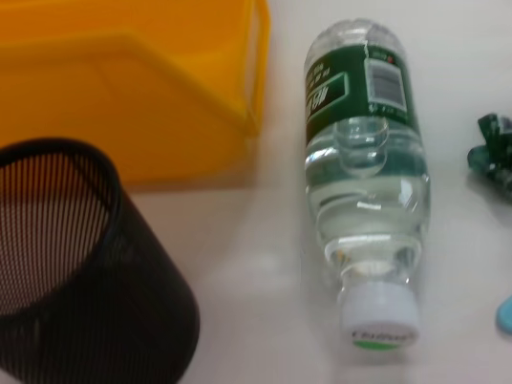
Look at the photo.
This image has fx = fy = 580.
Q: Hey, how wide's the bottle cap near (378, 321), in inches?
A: Approximately 1.2 in
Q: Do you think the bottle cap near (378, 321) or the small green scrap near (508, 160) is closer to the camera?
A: The bottle cap
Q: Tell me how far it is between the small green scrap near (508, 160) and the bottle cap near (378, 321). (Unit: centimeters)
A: Approximately 12.0 cm
